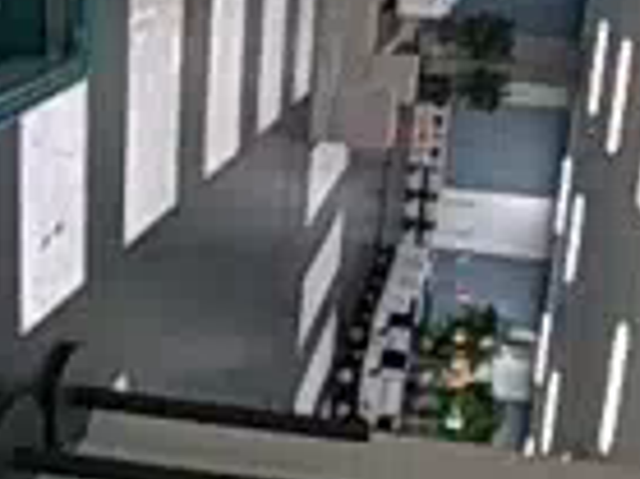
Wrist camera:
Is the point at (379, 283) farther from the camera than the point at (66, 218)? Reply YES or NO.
YES.
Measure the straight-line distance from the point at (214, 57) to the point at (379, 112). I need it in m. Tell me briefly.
Taking depth into account, the point at (214, 57) and the point at (379, 112) are 2.83m apart.
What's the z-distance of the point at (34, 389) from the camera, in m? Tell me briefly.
From the viewpoint of this photo, the point at (34, 389) is 2.74m away.
